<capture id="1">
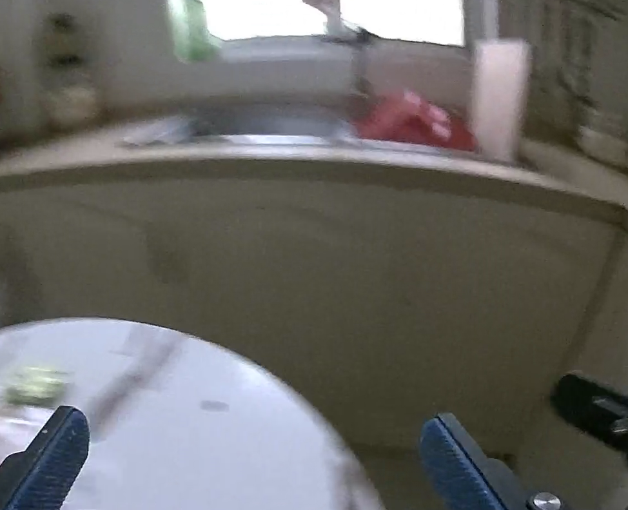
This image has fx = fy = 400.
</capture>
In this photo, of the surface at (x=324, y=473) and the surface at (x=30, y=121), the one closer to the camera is the surface at (x=324, y=473).
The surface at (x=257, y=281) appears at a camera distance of 60.4 cm.
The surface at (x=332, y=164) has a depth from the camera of 51.6 cm.
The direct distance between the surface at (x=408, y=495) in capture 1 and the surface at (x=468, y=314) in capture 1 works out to 51.5 cm.
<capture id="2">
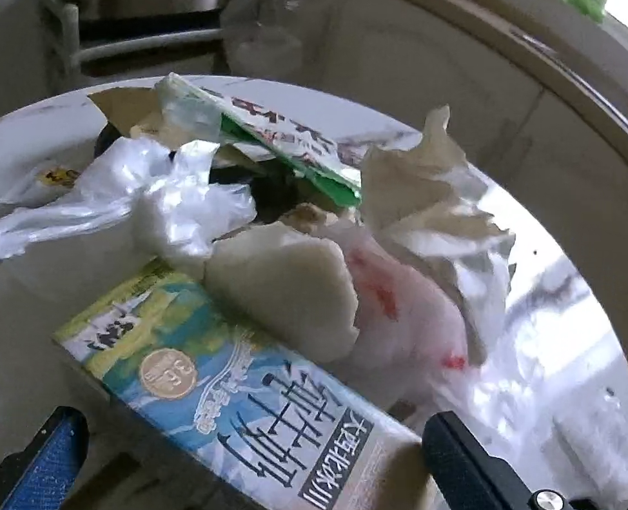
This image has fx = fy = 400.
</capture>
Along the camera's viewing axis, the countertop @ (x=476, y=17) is 59.5 cm out.
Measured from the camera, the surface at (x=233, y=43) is 79.2 cm away.
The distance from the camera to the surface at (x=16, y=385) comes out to 16.0 cm.
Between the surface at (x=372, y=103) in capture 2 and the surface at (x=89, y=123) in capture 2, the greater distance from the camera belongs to the surface at (x=372, y=103) in capture 2.
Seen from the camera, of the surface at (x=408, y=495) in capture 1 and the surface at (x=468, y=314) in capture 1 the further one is the surface at (x=408, y=495) in capture 1.
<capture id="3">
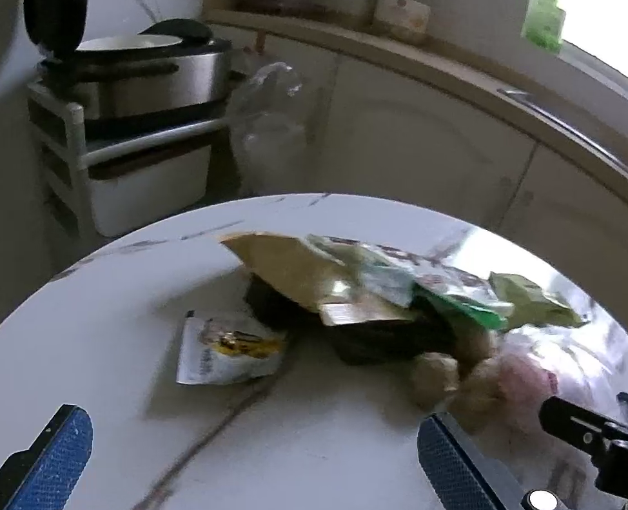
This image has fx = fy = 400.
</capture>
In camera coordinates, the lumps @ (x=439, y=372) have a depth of 21.6 cm.
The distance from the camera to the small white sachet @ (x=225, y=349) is 21.2 cm.
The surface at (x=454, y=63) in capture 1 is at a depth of 96.8 cm.
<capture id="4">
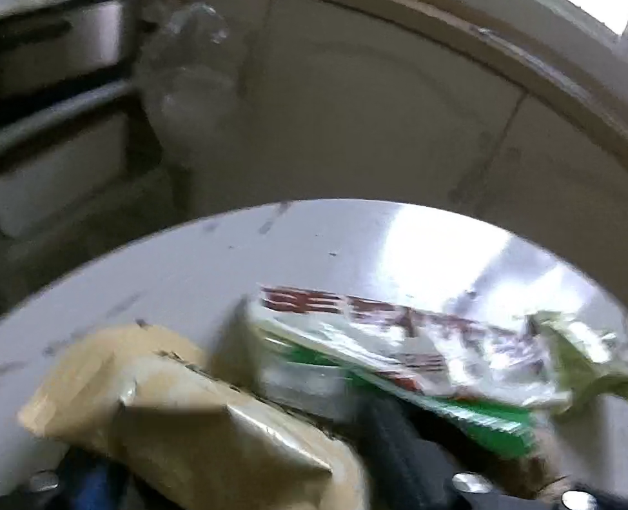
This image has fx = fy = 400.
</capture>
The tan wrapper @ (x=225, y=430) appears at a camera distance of 8.2 cm.
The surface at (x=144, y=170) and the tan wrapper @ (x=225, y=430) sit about 79.6 cm from each other.
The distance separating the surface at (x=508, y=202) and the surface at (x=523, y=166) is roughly 6.2 cm.
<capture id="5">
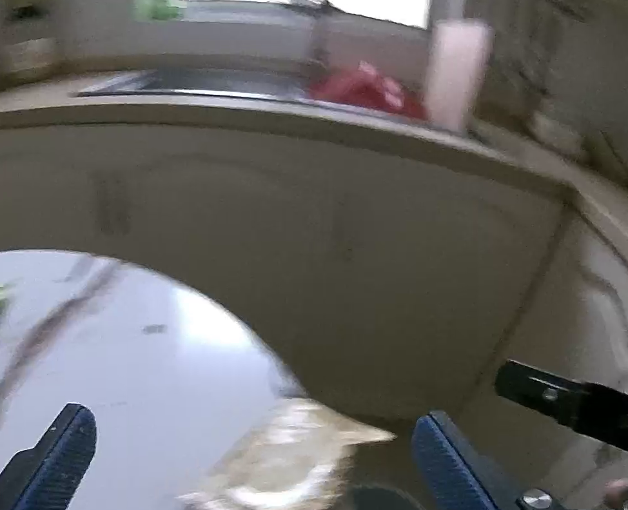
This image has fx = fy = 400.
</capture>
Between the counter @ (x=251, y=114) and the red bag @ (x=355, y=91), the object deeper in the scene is the red bag.
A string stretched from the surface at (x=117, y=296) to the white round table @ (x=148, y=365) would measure 8.9 cm.
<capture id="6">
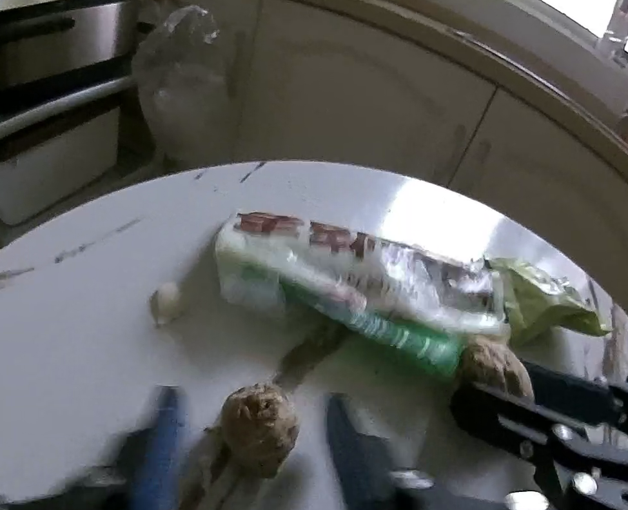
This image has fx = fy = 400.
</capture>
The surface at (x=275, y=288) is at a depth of 18.3 cm.
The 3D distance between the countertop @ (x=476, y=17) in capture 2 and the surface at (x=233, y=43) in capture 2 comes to 49.1 cm.
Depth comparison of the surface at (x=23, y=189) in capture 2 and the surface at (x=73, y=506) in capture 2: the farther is the surface at (x=23, y=189) in capture 2.
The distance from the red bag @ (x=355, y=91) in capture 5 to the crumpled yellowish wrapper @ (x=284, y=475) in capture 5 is 76.6 cm.
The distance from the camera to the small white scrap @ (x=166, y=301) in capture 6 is 17.3 cm.
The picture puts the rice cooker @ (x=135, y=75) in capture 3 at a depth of 63.0 cm.
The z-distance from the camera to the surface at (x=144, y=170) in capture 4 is 78.0 cm.
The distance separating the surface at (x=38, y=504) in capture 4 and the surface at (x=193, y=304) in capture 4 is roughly 11.2 cm.
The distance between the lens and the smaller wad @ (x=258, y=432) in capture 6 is 11.7 cm.
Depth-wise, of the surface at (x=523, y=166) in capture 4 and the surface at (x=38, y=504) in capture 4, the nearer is the surface at (x=38, y=504) in capture 4.
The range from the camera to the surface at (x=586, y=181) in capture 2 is 55.7 cm.
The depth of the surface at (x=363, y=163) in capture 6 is 72.5 cm.
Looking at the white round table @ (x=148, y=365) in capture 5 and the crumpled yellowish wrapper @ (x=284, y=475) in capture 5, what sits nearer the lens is the crumpled yellowish wrapper.
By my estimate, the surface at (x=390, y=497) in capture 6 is 7.4 cm from the camera.
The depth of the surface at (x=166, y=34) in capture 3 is 76.9 cm.
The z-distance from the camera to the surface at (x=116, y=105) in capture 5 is 62.5 cm.
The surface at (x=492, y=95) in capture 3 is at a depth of 63.7 cm.
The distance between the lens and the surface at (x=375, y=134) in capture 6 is 68.8 cm.
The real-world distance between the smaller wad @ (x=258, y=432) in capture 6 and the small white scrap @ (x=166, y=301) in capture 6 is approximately 8.1 cm.
